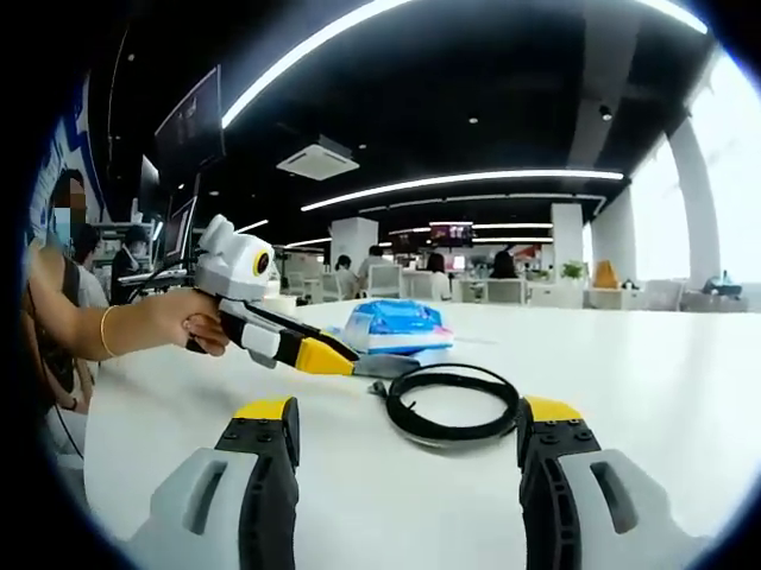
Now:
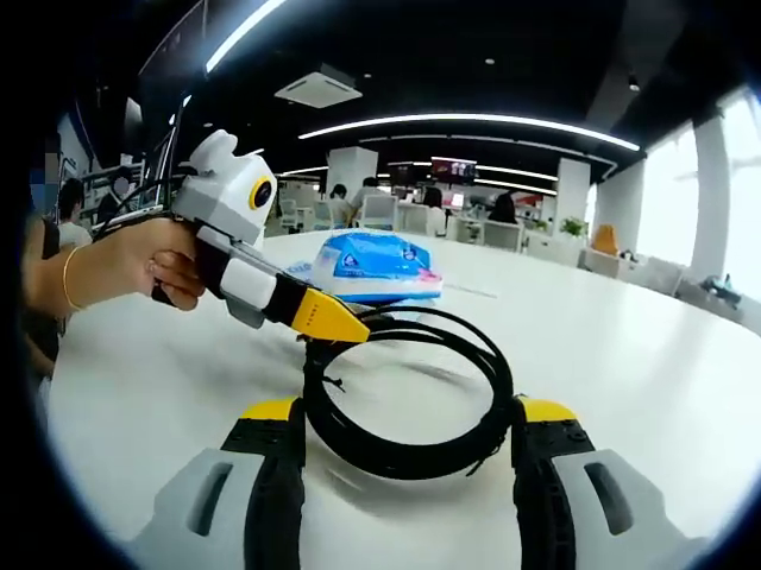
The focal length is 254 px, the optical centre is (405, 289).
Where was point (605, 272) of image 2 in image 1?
[609, 306]
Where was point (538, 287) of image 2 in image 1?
[538, 331]
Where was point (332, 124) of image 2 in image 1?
[332, 195]
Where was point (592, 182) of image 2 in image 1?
[585, 221]
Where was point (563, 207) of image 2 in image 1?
[560, 252]
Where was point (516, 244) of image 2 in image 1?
[520, 297]
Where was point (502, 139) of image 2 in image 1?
[494, 195]
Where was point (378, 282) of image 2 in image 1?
[403, 337]
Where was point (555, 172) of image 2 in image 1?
[549, 219]
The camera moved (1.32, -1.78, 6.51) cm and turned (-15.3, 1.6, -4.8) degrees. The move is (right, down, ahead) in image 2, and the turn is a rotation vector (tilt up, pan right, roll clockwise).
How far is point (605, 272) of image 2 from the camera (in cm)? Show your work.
Match in image 1: (609, 306)
Lens distortion: too large to triangulate
Depth by eye ≈ 238.5 cm
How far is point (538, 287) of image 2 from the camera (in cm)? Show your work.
Match in image 1: (538, 331)
Lens distortion: too large to triangulate
Depth by eye ≈ 46.8 cm
